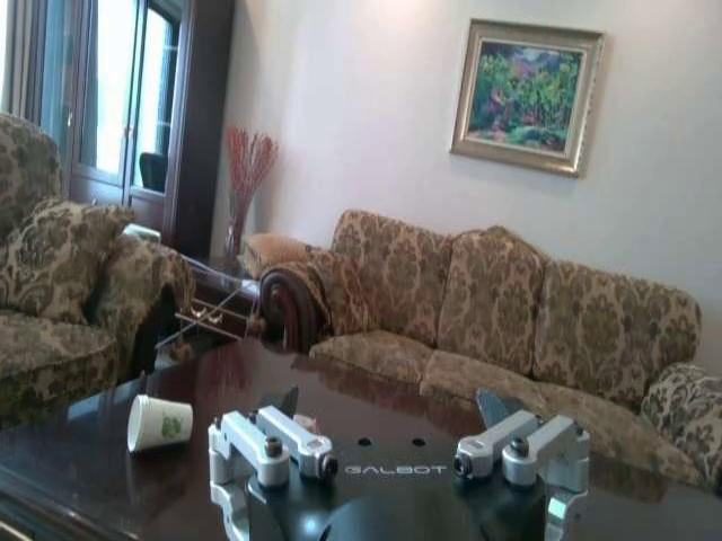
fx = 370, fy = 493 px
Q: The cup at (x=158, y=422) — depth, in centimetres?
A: approx. 65.6 centimetres
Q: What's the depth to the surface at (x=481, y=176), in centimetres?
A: approx. 238.7 centimetres
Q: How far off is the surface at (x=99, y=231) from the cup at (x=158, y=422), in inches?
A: approx. 38.5 inches
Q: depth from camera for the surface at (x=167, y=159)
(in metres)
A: approx. 2.545 metres
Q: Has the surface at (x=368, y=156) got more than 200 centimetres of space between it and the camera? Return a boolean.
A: true
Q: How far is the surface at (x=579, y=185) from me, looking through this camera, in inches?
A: approx. 88.2 inches
